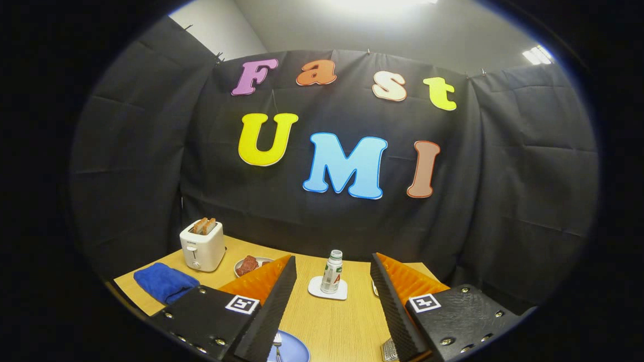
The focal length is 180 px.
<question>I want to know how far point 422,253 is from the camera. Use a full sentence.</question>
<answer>As far as I can tell, point 422,253 is 31 inches from the camera.</answer>
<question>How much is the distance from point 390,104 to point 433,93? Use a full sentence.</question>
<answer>Point 390,104 and point 433,93 sit about 12 inches from each other.</answer>
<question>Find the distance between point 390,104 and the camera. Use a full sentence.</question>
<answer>The distance from the camera to point 390,104 comes out to 32 inches.</answer>
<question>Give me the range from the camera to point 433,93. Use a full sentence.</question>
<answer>Seen from the camera, point 433,93 lies at a depth of 31 inches.</answer>
